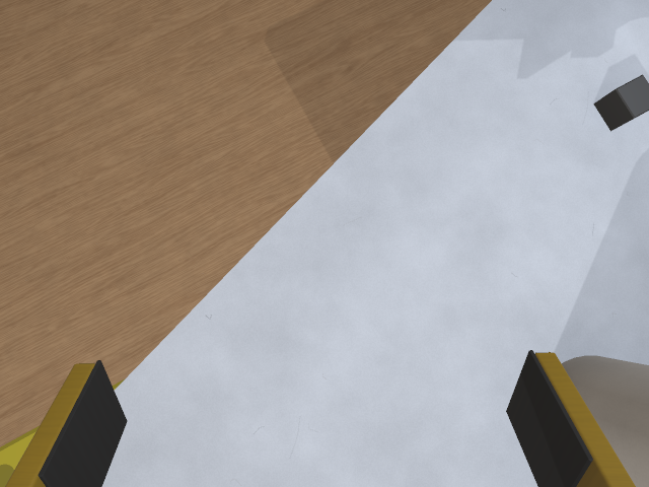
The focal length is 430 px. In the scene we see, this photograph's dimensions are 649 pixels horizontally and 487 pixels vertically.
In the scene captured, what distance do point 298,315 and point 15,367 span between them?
46.39 inches

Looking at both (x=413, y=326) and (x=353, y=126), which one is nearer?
(x=413, y=326)

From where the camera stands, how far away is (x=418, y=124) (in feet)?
0.85

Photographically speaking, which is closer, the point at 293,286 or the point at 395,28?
the point at 293,286

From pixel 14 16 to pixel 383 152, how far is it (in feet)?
4.72

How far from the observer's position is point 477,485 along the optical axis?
0.23 metres

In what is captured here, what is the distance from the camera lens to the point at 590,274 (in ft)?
0.82

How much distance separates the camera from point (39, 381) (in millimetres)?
1093

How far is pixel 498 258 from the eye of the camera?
0.25 m

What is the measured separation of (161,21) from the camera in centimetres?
123.4

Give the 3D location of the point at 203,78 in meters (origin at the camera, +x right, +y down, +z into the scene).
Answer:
(-0.340, -0.463, 1.218)

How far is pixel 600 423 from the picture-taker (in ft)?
0.62

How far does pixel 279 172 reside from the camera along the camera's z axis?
1.19 metres

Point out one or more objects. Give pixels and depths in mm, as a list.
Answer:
- block [625,102]: 245 mm

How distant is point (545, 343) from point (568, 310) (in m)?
0.02

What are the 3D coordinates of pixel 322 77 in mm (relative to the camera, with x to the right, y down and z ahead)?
(-4, -472, 1236)

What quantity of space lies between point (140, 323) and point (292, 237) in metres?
1.01
